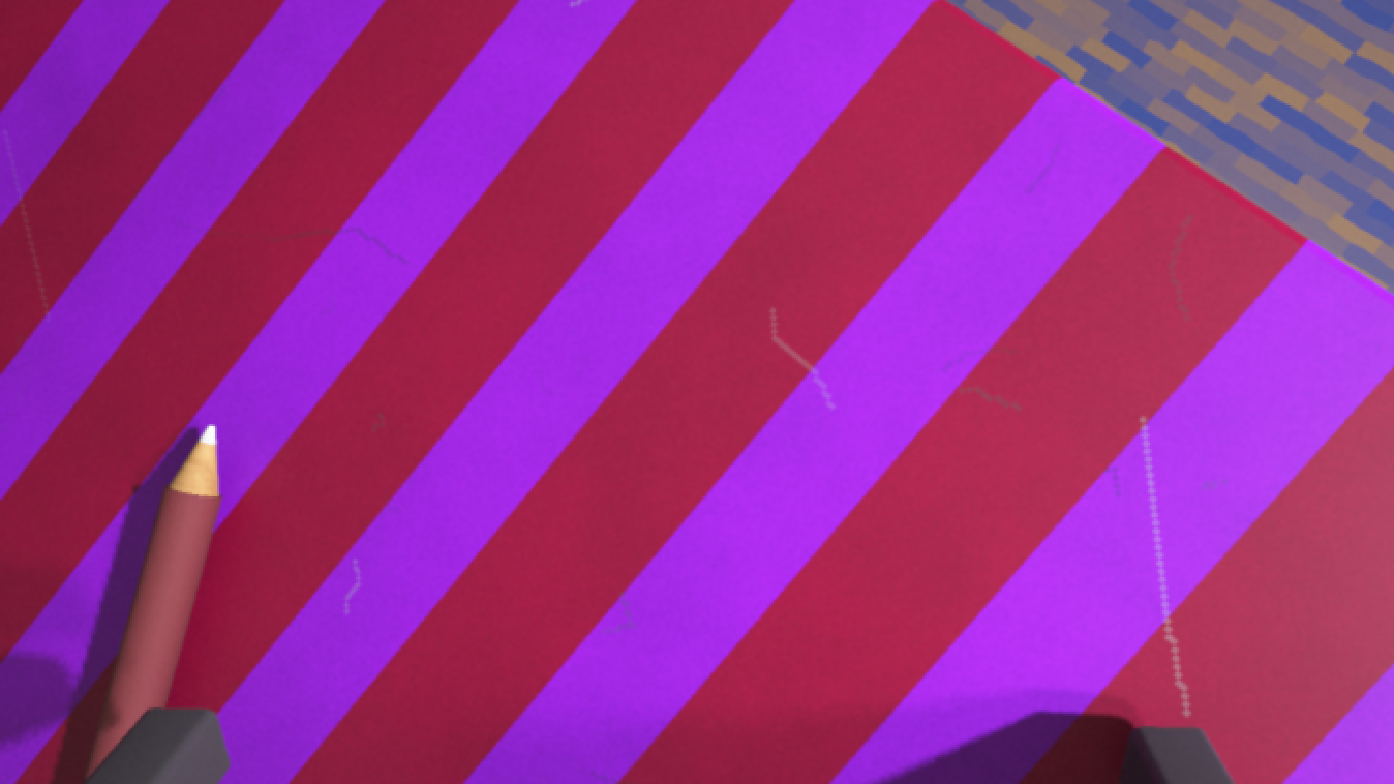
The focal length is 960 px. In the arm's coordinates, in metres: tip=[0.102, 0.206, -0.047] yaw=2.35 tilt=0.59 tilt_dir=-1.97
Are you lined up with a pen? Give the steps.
Pen: at (162, 600)
Where the gripper would land: (714, 719)
Gap right in the picture ≈ -0.088 m
Gap up in the picture ≈ 0.013 m
Picture right, in the arm's axes = (cos(yaw), sin(yaw)) = (cos(2.35), sin(2.35)) = (-0.703, 0.711)
Picture up, in the arm's axes = (-sin(yaw), cos(yaw)) = (-0.711, -0.703)
Move = gap right × picture right + gap up × picture up = -0.088 × (-0.703, 0.711) + 0.013 × (-0.711, -0.703) = (0.053, -0.072) m
Goal = tip + move = (0.102, 0.206) + (0.053, -0.072) = (0.155, 0.134) m
Length of the move = √(0.053² + (-0.072)²) = 0.089 m
Lined up (within 0.02 m)? 0.089 ≥ 0.02, so no
